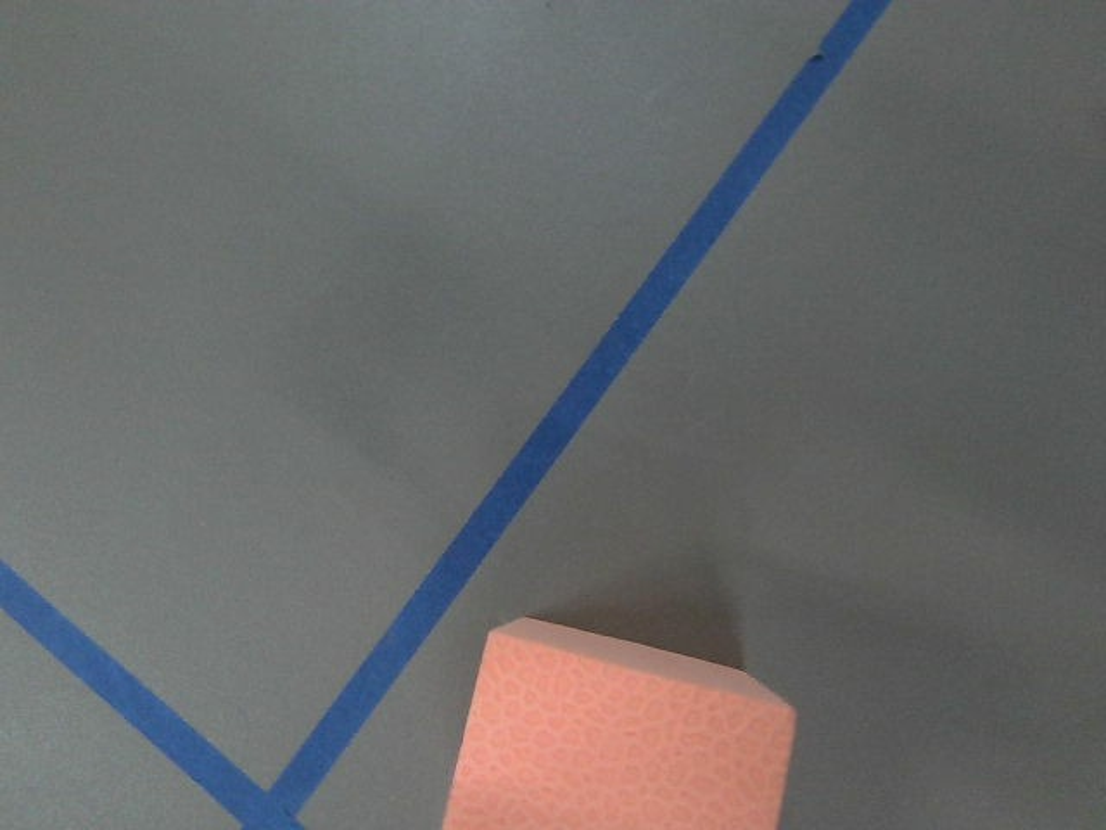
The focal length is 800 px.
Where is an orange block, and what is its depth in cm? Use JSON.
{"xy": [593, 734], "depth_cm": 15.6}
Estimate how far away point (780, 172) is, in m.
0.239
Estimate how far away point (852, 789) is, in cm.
20.8
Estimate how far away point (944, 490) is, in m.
0.219
